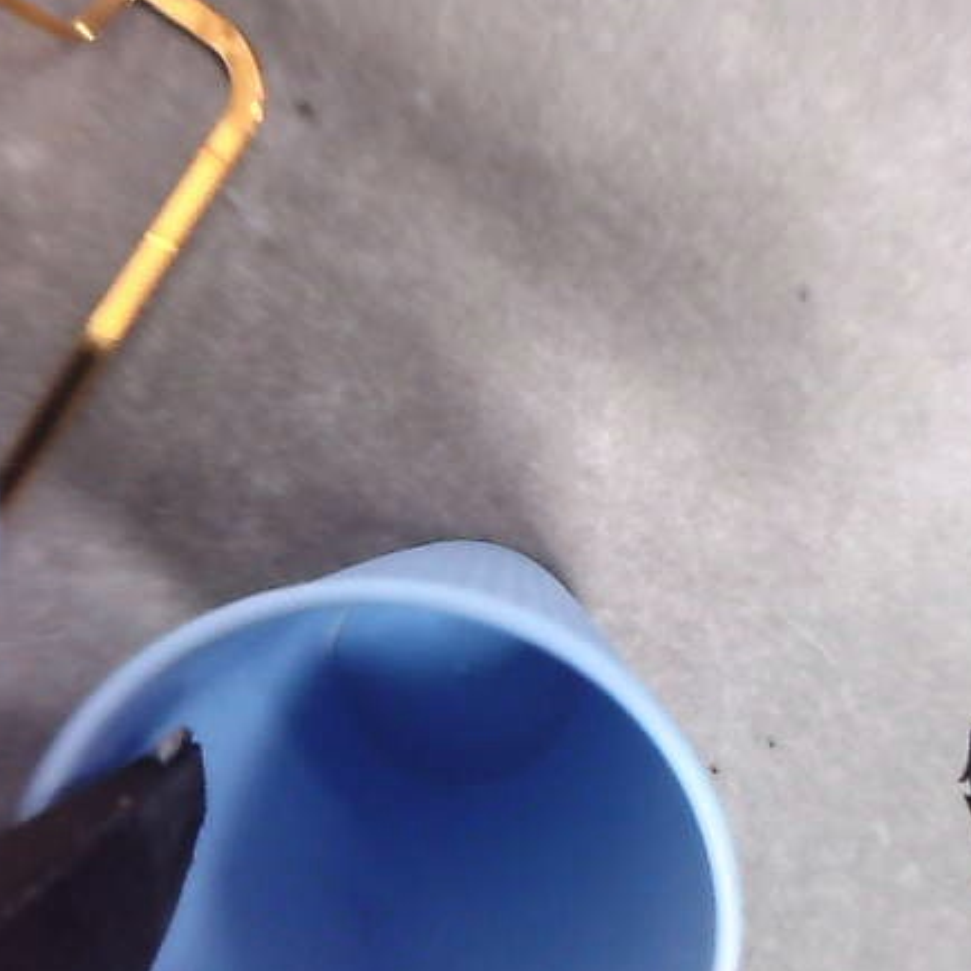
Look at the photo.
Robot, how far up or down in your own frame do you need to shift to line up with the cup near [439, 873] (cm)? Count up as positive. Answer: -5.8
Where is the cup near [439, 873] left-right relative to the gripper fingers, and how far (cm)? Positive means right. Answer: -2.9
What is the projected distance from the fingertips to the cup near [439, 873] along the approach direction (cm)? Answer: 5.0
